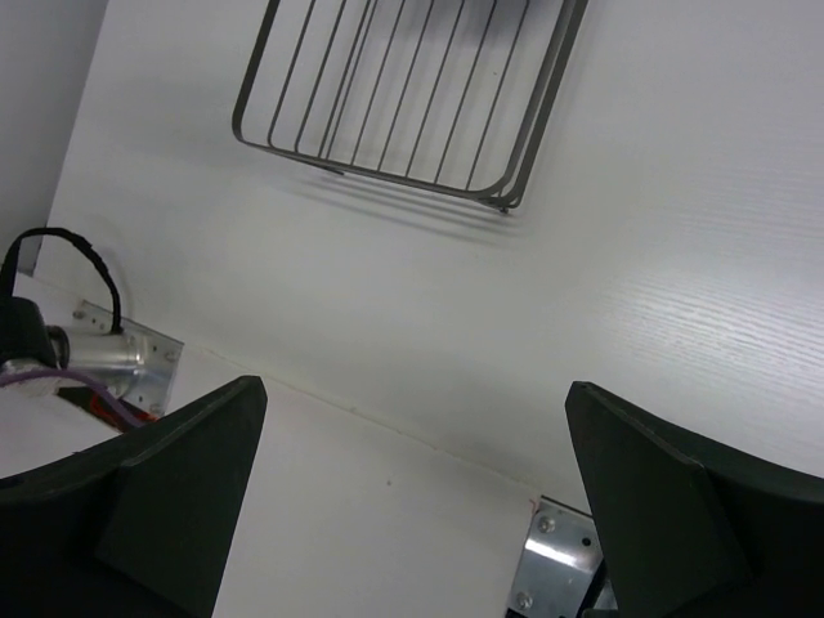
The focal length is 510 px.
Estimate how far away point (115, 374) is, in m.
0.57
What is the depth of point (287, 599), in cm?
46.5
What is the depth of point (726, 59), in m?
0.36
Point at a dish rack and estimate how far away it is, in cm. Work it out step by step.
Pixel: (428, 95)
Edge pixels: (257, 38), (552, 107)
Span in pixels = √((552 − 257)² + (107 − 38)²) = 303 px
True span ≈ 25.5 cm
Distance from the camera = focal length × true span ÷ span in pixels = 510 × 25.5 ÷ 303 = 42.9 cm
